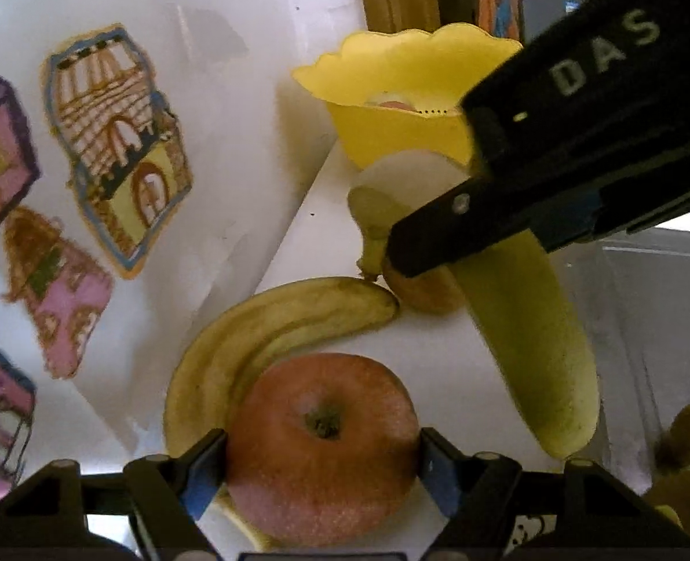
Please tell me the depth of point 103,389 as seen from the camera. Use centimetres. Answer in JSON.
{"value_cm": 14.2}
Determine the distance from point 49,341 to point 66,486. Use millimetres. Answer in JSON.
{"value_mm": 66}
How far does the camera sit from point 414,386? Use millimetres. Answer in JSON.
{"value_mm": 201}
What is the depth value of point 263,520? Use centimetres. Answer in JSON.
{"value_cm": 11.1}
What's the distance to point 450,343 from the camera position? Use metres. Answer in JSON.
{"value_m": 0.219}
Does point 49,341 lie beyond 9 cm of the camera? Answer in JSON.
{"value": true}
